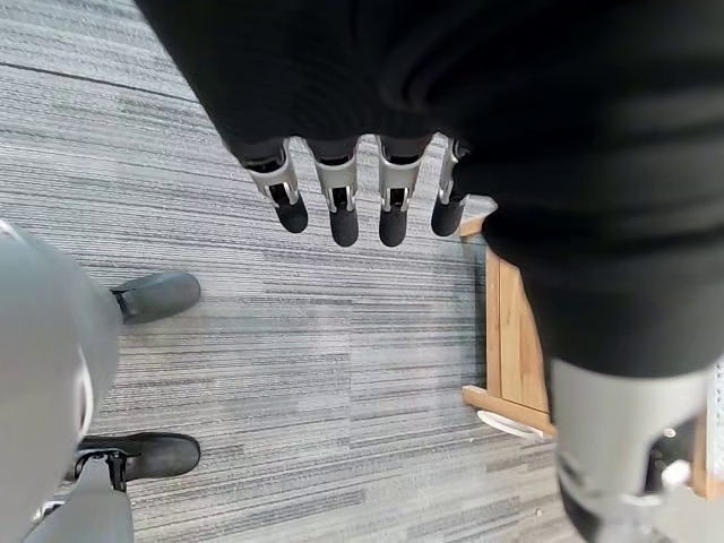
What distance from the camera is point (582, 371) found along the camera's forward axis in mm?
70

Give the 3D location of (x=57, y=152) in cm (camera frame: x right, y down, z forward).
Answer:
(-43.3, -19.2, 49.1)

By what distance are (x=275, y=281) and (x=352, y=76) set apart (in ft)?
1.823

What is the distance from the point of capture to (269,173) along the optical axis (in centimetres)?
12.5

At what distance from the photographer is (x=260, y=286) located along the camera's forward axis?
0.592 metres

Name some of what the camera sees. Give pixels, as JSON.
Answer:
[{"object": "wooden cabinet", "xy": [509, 339]}]

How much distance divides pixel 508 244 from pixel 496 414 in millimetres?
747

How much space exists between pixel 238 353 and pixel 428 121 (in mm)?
577

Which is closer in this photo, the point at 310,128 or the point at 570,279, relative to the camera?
the point at 570,279

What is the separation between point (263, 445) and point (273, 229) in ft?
1.204

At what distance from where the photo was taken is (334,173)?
14.1 centimetres

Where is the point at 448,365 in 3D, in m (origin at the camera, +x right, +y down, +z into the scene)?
(0.173, 0.166, 0.783)

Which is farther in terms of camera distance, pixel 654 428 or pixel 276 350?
pixel 276 350

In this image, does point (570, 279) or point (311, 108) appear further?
point (311, 108)

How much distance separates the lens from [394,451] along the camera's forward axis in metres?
0.723

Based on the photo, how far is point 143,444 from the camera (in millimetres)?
517

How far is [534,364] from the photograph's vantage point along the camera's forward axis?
589 millimetres

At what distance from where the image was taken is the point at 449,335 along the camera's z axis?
2.561ft
